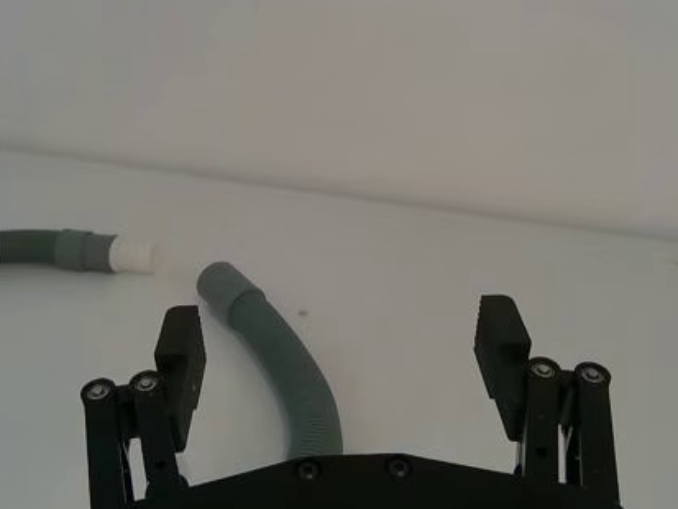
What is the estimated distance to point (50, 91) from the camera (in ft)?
1.72

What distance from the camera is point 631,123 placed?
418 millimetres

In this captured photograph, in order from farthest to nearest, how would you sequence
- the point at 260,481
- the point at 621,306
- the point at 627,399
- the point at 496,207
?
the point at 496,207 → the point at 621,306 → the point at 627,399 → the point at 260,481

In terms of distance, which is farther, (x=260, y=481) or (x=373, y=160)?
(x=373, y=160)

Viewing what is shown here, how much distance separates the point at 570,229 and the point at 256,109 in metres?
0.25

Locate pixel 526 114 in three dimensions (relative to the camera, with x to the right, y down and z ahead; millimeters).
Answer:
(125, -95, 435)

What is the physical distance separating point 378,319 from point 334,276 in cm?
4.9

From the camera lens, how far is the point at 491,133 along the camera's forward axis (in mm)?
450

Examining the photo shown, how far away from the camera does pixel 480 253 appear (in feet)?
1.46

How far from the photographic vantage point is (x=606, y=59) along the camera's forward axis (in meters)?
0.40

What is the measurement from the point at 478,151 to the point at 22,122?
390 millimetres

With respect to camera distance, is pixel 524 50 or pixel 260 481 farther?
pixel 524 50

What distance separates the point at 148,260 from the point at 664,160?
34.1 cm

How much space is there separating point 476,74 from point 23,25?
1.155 ft

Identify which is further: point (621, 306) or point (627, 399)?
point (621, 306)

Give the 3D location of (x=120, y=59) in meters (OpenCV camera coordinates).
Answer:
(-0.171, -0.152, 0.493)

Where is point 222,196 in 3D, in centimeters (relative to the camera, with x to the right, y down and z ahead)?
(-9.2, -4.6, 50.4)

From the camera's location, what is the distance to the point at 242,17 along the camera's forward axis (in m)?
0.45

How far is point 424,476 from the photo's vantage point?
12.0cm

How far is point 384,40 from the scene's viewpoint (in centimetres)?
43.4

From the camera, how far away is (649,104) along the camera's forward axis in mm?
409

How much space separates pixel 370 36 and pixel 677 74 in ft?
0.63

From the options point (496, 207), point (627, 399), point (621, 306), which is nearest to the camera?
point (627, 399)
